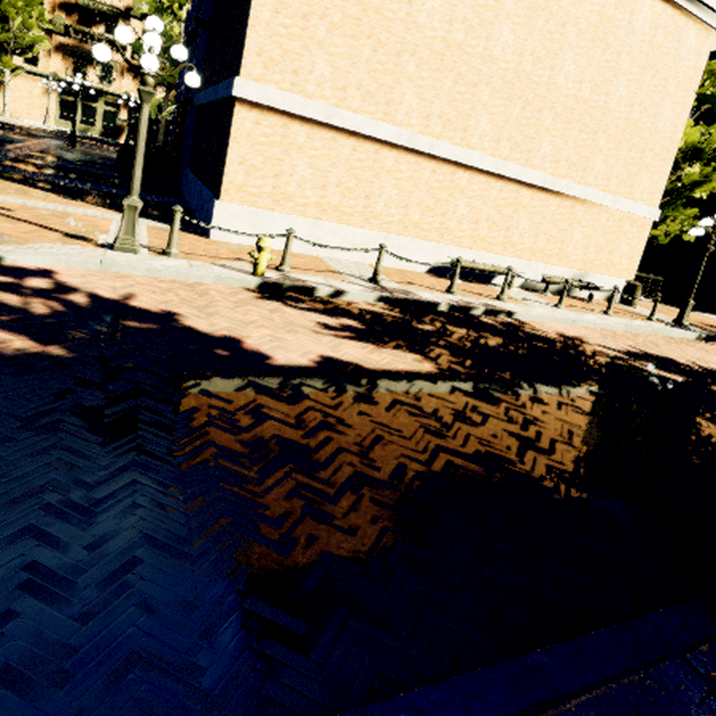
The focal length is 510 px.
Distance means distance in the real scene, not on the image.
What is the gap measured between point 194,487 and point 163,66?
23.6 ft

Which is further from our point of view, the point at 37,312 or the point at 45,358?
the point at 37,312

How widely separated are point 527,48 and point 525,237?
5268mm

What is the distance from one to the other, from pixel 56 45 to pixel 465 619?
51948mm

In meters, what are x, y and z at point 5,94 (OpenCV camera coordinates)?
(-25.86, -19.73, 39.07)

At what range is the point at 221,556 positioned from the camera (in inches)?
126

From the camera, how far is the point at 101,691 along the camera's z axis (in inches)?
95.1

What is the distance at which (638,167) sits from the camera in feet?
50.3

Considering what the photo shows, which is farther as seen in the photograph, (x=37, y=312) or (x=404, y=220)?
(x=404, y=220)

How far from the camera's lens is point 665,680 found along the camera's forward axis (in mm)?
2701

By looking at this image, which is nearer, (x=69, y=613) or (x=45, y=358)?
(x=69, y=613)

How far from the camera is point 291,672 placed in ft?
8.57

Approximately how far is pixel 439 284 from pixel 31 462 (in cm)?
1030

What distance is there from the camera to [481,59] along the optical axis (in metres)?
12.1

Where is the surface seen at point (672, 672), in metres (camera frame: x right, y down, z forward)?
(1.69, 1.66, 2.75)

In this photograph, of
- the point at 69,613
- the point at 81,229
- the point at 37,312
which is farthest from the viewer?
the point at 81,229

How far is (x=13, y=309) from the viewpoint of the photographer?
5981mm

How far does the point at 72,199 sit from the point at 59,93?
38745 millimetres

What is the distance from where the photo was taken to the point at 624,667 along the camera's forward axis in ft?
8.92

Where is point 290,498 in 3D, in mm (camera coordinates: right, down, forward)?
(-444, 960, 3794)

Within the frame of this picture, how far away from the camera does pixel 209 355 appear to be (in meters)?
5.86

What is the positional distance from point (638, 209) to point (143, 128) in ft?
49.7

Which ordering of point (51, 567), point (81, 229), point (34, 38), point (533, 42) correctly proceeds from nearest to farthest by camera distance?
point (51, 567)
point (81, 229)
point (533, 42)
point (34, 38)
